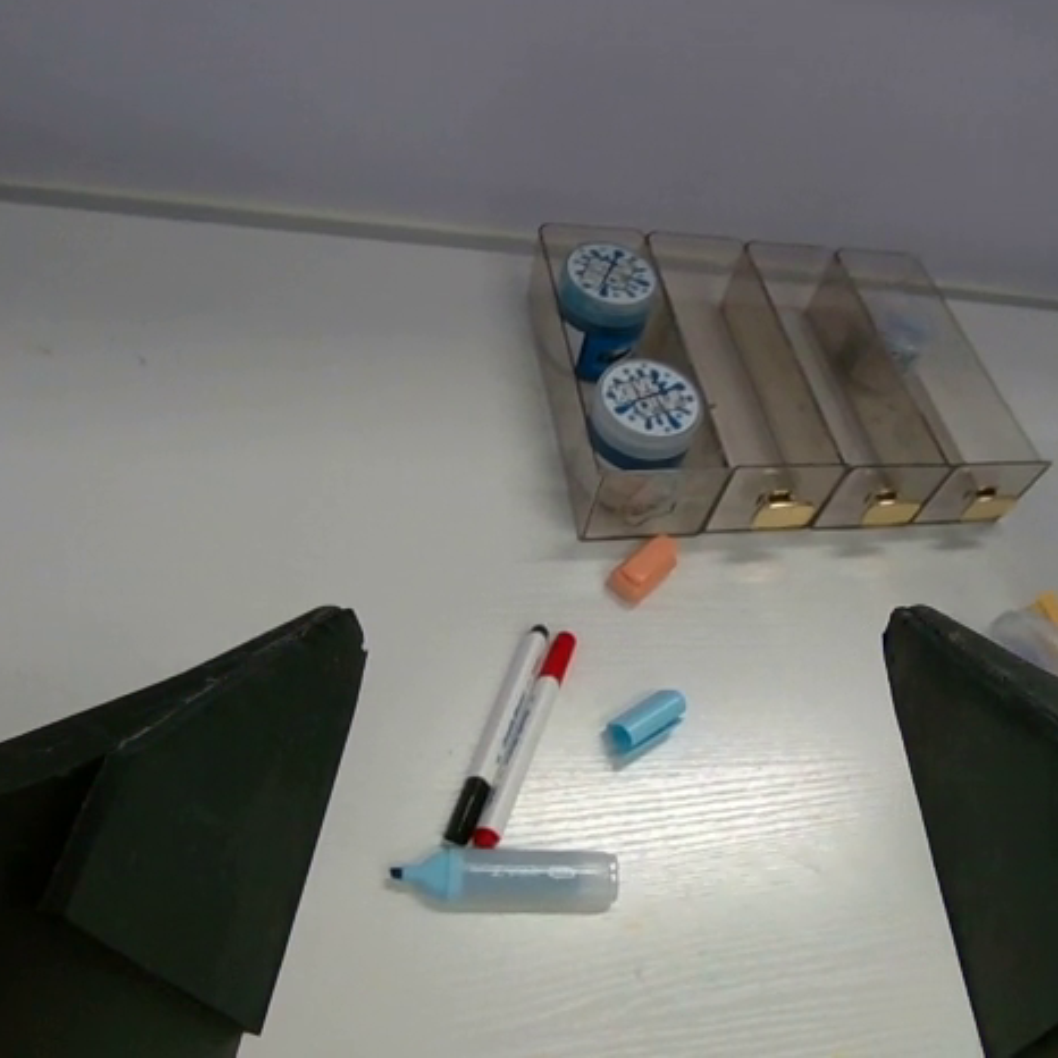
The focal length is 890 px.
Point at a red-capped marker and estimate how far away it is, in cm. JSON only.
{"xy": [521, 745], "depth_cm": 43.9}
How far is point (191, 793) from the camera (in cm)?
9.7
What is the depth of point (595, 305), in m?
0.563
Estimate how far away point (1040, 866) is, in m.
0.093
